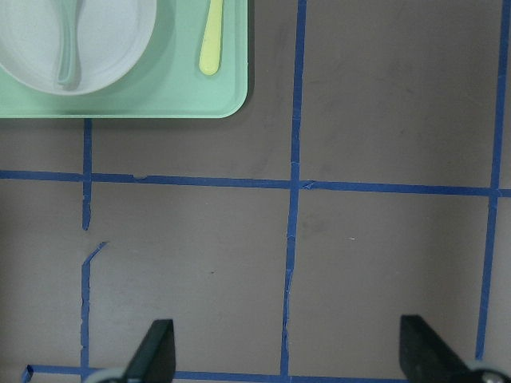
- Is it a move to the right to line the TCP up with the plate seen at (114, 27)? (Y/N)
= N
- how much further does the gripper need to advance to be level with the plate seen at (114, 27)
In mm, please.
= 282
